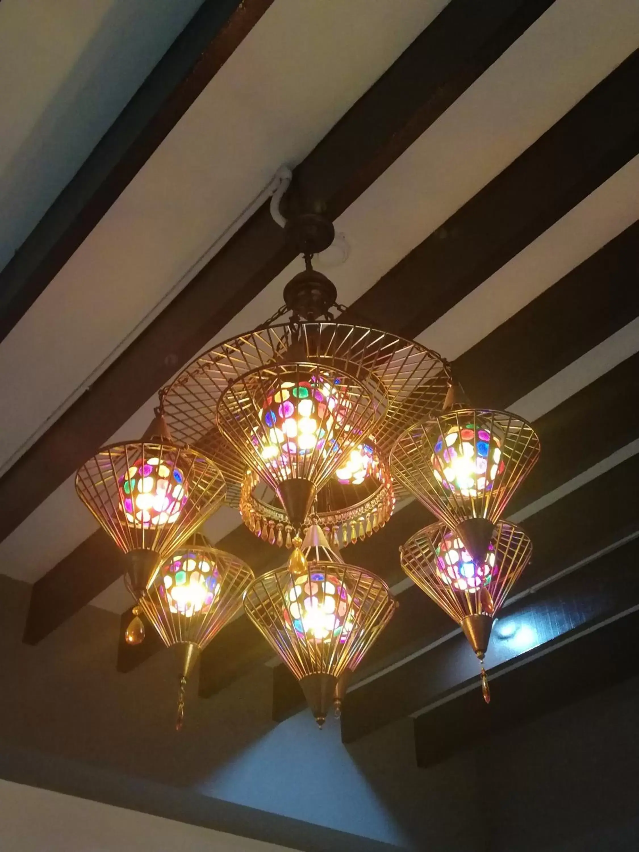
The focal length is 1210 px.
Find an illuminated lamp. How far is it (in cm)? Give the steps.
Pixel: (319, 617)
Edges: (311, 526), (323, 722)
Span in pixels = √((323 − 311)² + (722 − 526)²) = 196 px
True span ≈ 35.9 cm
Depth = focal length × true span / span in pixels = 1210 × 35.9 / 196 = 221.6 cm
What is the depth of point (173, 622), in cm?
229.7
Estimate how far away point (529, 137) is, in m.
2.455
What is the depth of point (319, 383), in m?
1.998
